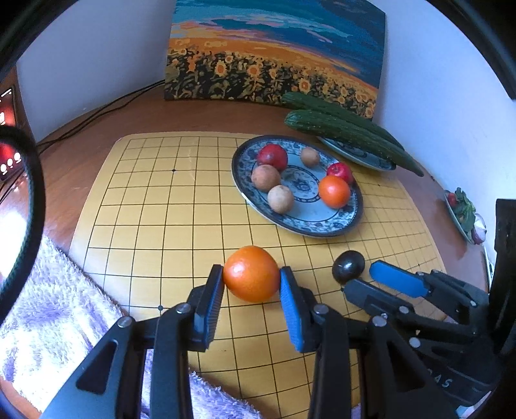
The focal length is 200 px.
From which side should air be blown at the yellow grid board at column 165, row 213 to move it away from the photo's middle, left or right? right
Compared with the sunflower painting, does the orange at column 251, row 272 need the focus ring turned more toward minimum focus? yes
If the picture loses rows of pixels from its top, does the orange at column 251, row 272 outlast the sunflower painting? yes
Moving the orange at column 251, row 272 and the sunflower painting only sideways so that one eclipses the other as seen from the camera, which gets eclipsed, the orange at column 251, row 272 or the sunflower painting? the sunflower painting
